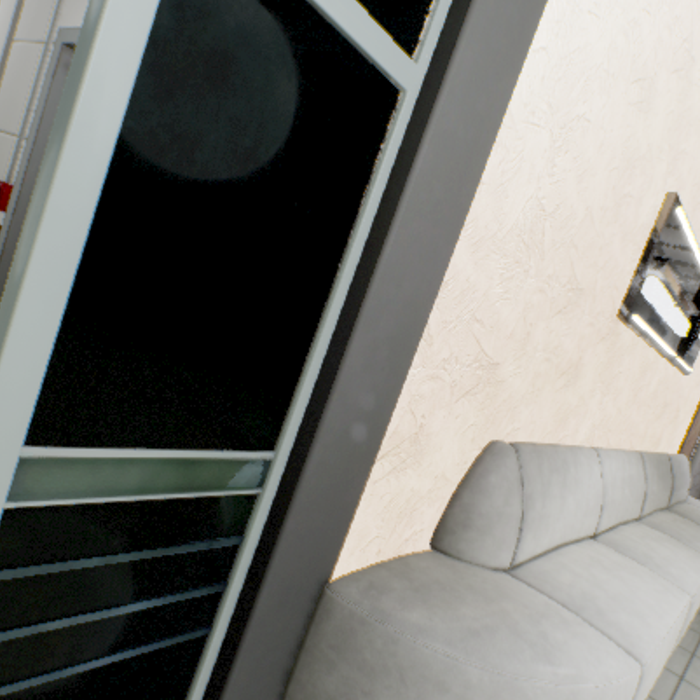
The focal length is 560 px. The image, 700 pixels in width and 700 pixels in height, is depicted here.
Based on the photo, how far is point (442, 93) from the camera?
1.46 metres

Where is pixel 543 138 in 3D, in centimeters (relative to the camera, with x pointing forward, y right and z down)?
(191, 68, -73)

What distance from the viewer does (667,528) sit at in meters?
3.97

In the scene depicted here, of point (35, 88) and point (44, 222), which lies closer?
point (44, 222)

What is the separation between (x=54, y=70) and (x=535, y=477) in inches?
119

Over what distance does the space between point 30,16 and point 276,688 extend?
12.0 feet

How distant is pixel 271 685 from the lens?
176 centimetres

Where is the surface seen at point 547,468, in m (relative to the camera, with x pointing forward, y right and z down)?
(2.45, 0.92, 0.55)

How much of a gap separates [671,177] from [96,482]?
3.10 meters

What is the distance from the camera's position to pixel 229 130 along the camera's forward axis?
122 cm

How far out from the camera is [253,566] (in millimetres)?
1620

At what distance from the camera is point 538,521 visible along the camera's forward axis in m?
2.31

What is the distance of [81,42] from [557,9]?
1.41m

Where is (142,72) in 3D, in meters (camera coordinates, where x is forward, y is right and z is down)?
(1.08, -0.35, -0.48)

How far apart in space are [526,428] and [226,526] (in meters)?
1.60

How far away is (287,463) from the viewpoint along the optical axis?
63.0 inches

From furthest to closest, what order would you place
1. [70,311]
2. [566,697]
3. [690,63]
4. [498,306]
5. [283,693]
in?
[690,63], [498,306], [283,693], [566,697], [70,311]

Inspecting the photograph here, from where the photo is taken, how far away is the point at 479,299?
6.38ft

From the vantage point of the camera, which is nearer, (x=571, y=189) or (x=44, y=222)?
(x=44, y=222)

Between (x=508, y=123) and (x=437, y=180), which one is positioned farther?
(x=508, y=123)

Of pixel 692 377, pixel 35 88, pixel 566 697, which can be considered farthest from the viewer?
pixel 692 377

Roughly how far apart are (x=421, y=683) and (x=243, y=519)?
27.4 inches

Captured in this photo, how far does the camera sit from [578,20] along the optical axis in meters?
1.83
